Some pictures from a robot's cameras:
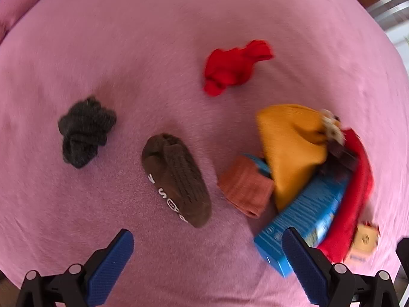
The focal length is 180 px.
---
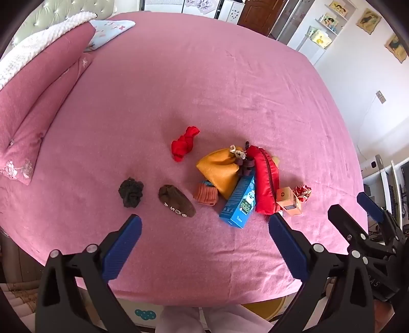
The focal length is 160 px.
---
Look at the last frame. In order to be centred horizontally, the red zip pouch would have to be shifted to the left.
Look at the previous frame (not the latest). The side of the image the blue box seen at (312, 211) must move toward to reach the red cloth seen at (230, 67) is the left.
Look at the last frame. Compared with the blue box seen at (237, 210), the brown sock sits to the left in the photo.
